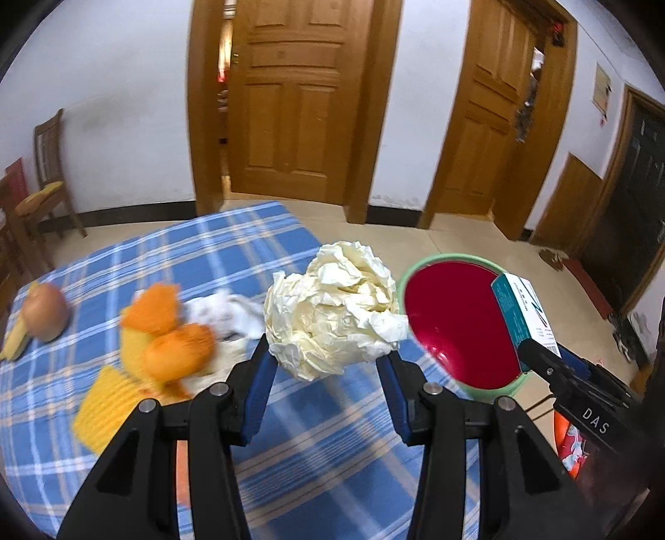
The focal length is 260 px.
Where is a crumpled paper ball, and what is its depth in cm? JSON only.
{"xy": [335, 309], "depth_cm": 10.1}
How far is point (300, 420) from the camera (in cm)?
17.8
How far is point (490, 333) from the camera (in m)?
0.402
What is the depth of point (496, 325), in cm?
38.4
